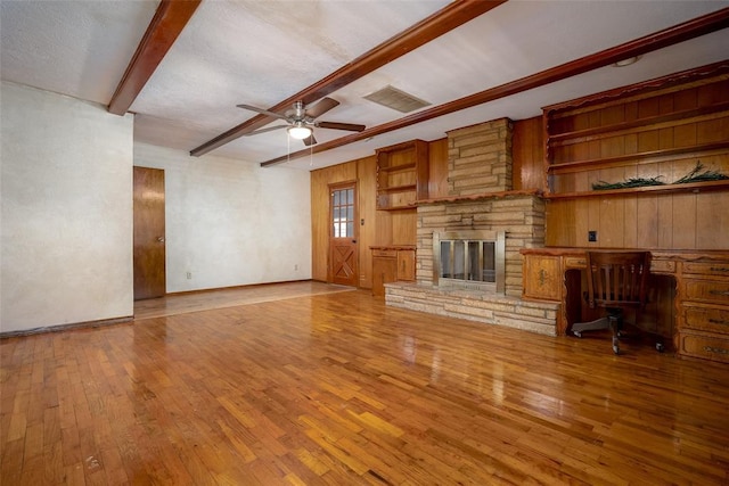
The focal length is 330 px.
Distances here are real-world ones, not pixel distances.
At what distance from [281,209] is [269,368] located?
5528 mm

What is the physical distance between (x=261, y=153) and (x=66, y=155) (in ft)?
10.1

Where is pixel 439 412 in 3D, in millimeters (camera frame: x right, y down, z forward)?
(465, 1058, 2066)

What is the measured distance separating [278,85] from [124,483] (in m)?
3.45

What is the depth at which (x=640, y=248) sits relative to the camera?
373 centimetres

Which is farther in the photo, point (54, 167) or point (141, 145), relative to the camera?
point (141, 145)

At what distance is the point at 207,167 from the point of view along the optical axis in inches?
264

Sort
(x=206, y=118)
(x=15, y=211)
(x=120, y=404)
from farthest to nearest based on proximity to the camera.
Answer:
1. (x=206, y=118)
2. (x=15, y=211)
3. (x=120, y=404)

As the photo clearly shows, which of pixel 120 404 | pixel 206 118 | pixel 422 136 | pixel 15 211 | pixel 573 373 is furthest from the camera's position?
pixel 422 136

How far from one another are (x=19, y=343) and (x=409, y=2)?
4908 mm

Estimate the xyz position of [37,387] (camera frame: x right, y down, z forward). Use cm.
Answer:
(-242, 107, 245)

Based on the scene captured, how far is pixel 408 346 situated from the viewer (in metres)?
3.32

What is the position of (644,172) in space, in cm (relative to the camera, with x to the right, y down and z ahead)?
(312, -79, 370)

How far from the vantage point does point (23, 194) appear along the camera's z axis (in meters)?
3.69

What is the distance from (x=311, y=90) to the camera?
3570 mm

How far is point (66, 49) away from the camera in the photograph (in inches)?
116

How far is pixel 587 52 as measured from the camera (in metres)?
2.93

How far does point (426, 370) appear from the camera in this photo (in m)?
2.71

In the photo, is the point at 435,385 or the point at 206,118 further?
the point at 206,118

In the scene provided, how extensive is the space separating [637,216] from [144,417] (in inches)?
195

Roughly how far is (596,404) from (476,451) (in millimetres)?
1054

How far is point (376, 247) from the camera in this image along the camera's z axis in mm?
6035

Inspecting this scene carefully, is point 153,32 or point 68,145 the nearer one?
point 153,32
